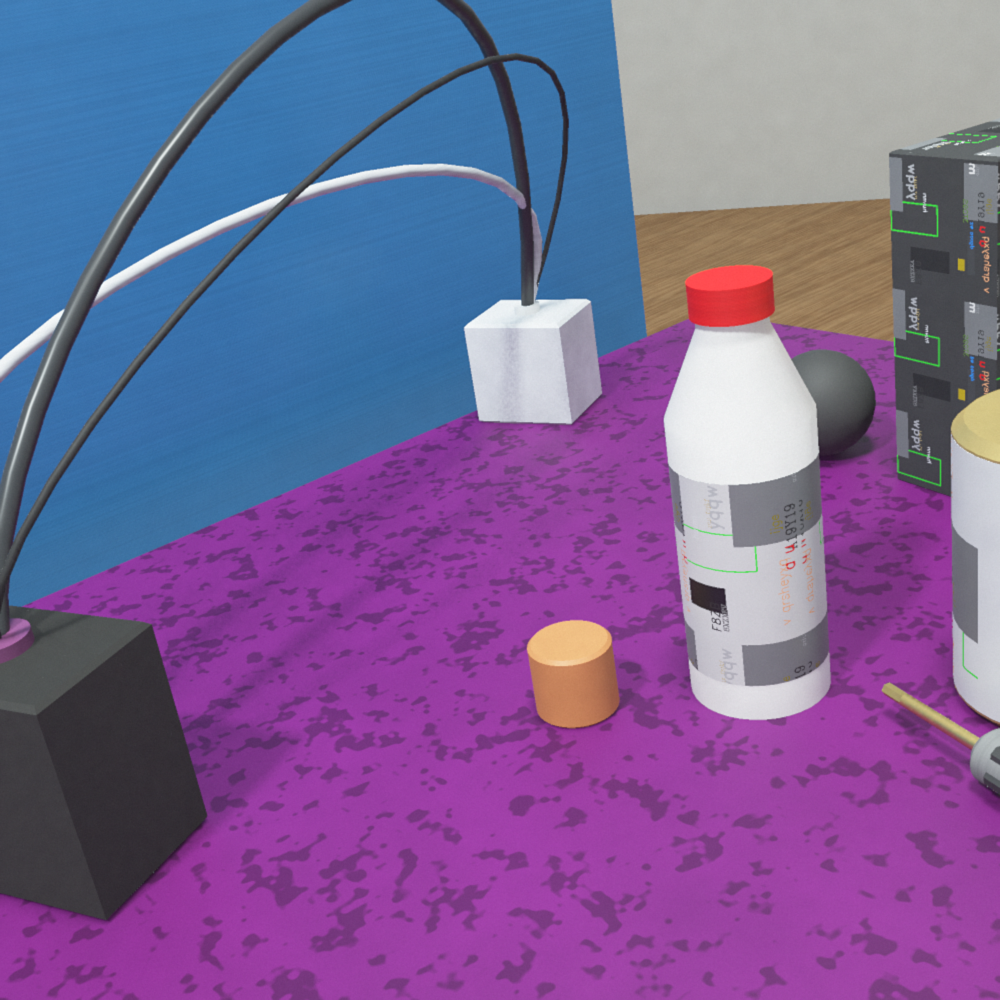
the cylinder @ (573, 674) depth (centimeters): 50
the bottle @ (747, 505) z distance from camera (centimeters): 46
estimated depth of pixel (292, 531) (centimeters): 73
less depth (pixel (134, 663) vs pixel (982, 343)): pixel (134, 663)
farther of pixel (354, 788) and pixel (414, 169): pixel (414, 169)
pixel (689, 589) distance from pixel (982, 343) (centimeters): 21
